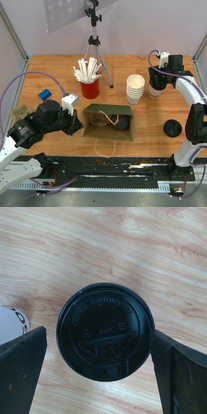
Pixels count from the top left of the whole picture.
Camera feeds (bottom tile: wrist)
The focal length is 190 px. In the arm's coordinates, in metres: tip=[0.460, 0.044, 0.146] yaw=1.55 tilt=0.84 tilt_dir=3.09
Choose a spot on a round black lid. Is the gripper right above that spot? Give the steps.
Round black lid: pixel (105, 331)
Where the gripper would land: (97, 331)
Offset right in the image ≈ 0.006 m
Offset up in the image ≈ 0.001 m
Image right, in the arm's axes = (cos(yaw), sin(yaw)) = (cos(1.55), sin(1.55)) = (0.021, 1.000)
Image up, in the arm's axes = (-sin(yaw), cos(yaw)) = (-1.000, 0.021)
Move = offset right × image right + offset up × image up = 0.006 × (0.021, 1.000) + 0.001 × (-1.000, 0.021) = (-0.001, 0.006) m
New position = tip + move = (0.460, 0.044) + (-0.001, 0.006) = (0.459, 0.050) m
Length of the move = √((-0.001)² + 0.006²) = 0.006 m
Lined up (within 0.02 m)? 0.006 < 0.02, so yes
